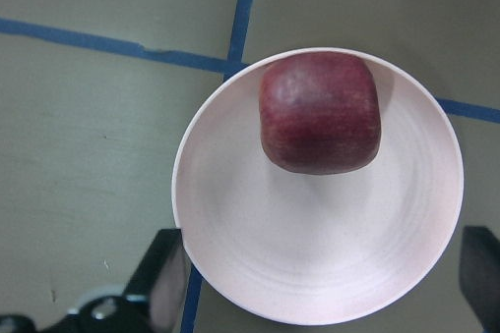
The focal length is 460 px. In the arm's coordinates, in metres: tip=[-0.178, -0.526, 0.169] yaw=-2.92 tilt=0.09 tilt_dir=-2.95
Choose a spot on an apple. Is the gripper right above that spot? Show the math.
Apple: pixel (317, 98)
Going straight down, the gripper lands at: (295, 159)
Offset right in the picture ≈ 0.012 m
Offset up in the picture ≈ 0.035 m
Picture right, in the arm's axes = (cos(yaw), sin(yaw)) = (cos(-2.92), sin(-2.92)) = (-0.976, -0.220)
Picture up, in the arm's axes = (-sin(yaw), cos(yaw)) = (0.220, -0.976)
Move = offset right × picture right + offset up × picture up = 0.012 × (-0.976, -0.220) + 0.035 × (0.220, -0.976) = (-0.004, -0.037) m
New position = tip + move = (-0.178, -0.526) + (-0.004, -0.037) = (-0.182, -0.563) m
Distance to move = √((-0.004)² + (-0.037)²) = 0.037 m
Lined up (within 0.02 m)? 0.037 ≥ 0.02, so no
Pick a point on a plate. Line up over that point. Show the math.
Plate: pixel (304, 249)
Going straight down, the gripper lands at: (295, 159)
Offset right in the picture ≈ 0.011 m
Offset up in the picture ≈ -0.089 m
Picture right, in the arm's axes = (cos(yaw), sin(yaw)) = (cos(-2.92), sin(-2.92)) = (-0.976, -0.220)
Picture up, in the arm's axes = (-sin(yaw), cos(yaw)) = (0.220, -0.976)
Move = offset right × picture right + offset up × picture up = 0.011 × (-0.976, -0.220) + (-0.089) × (0.220, -0.976) = (-0.030, 0.084) m
New position = tip + move = (-0.178, -0.526) + (-0.030, 0.084) = (-0.208, -0.442) m
Distance to move = √((-0.030)² + 0.084²) = 0.089 m
Lined up to begin with (within 0.02 m)? 0.089 ≥ 0.02, so no
